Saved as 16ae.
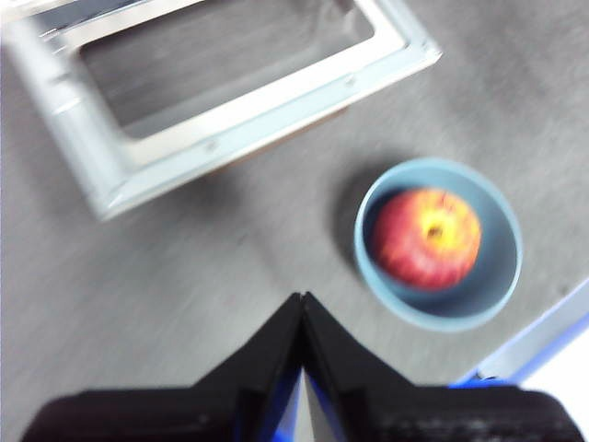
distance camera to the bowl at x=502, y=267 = 302 mm
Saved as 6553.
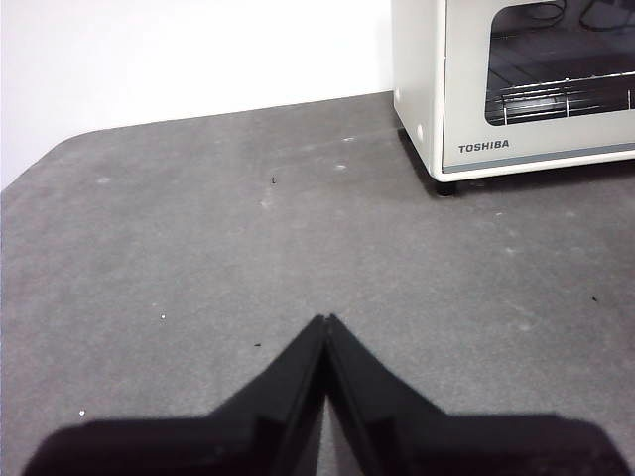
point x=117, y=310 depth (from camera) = 332 mm
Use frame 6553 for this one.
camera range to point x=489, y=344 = 265 mm
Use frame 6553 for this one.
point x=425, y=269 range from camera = 331 mm
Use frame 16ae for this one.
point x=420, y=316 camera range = 276 mm
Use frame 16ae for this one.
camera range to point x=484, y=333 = 334 mm
